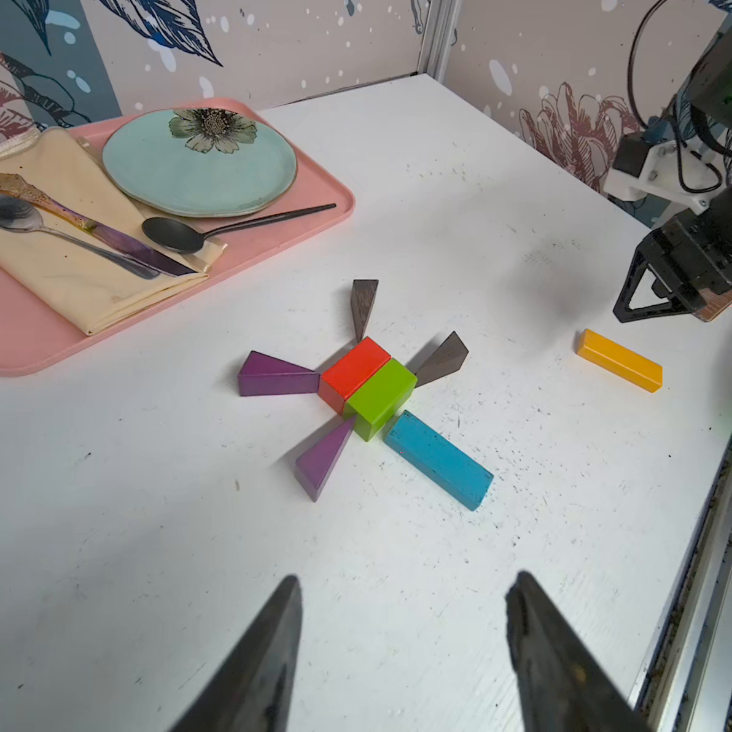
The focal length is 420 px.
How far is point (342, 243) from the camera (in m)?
0.478
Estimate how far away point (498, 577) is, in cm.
31.0
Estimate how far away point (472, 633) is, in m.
0.285
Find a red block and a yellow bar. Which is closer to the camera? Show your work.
Red block: pixel (365, 359), depth ≈ 35.8 cm
Yellow bar: pixel (598, 349), depth ≈ 45.0 cm
Comparison: 35.8 < 45.0
Answer: red block
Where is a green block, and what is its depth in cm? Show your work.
Position in the image: (385, 392)
Opposite edges: (355, 423), (408, 370)
Apparent size = sqrt((408 - 355)^2 + (423 - 370)^2) = 75 px
True size ≈ 6.3 cm
Distance = focal length * true size / apparent size = 420 * 6.3 / 75 = 35.3 cm
